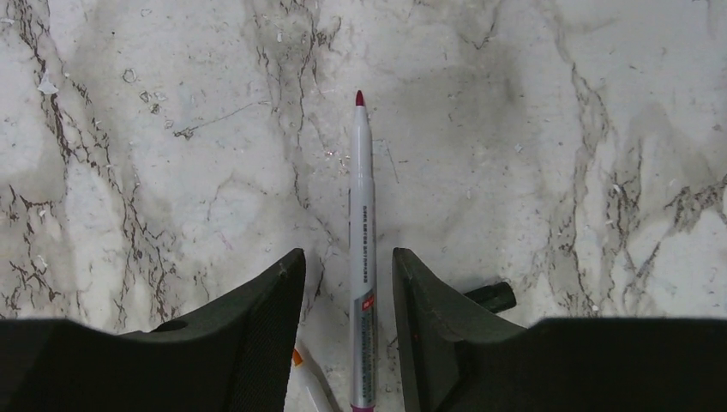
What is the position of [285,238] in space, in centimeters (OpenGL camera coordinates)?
(-3.5, -1.2, -15.9)

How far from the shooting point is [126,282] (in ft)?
0.533

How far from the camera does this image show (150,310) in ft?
0.532

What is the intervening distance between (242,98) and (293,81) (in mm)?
23

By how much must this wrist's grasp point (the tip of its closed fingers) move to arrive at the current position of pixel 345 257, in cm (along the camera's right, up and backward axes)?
(-0.2, -0.1, -0.9)

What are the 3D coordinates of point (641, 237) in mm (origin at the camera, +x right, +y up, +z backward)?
(114, -11, -153)

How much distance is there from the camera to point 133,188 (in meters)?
0.162

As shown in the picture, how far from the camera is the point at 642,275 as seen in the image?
153mm

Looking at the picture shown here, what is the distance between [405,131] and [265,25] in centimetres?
7.6

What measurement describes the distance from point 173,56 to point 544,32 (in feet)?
0.520

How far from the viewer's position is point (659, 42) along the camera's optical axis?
0.496 ft

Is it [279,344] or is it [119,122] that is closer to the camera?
[279,344]

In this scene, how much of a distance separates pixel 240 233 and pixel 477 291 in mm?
102

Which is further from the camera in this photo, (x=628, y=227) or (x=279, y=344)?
(x=628, y=227)

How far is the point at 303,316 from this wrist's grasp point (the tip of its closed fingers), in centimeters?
3.5

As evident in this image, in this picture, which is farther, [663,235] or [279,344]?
[663,235]

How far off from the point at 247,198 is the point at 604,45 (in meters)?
0.163

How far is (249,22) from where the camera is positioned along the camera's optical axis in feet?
0.521

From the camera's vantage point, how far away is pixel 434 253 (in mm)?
157

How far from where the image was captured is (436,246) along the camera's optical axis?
0.513ft

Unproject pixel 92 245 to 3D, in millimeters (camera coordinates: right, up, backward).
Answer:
(-122, -16, -163)

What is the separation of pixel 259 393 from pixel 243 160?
0.105 m

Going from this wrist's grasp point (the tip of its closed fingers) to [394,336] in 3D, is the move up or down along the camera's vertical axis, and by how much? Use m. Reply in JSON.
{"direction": "down", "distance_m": 0.035}

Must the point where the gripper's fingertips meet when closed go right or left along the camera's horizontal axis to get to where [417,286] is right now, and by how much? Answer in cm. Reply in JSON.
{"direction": "right", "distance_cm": 2.1}

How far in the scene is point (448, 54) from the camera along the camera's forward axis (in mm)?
155
